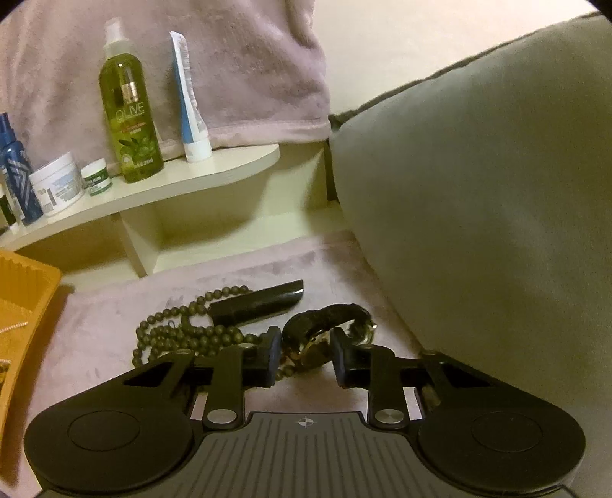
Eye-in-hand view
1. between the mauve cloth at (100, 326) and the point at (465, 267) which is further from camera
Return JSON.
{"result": "mauve cloth at (100, 326)"}
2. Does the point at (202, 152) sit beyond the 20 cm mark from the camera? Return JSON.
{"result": true}
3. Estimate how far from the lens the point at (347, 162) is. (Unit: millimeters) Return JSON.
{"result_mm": 250}
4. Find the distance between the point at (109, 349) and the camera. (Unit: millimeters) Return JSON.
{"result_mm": 201}
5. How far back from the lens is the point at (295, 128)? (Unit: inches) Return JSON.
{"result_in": 10.9}
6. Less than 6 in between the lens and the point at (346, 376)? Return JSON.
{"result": true}
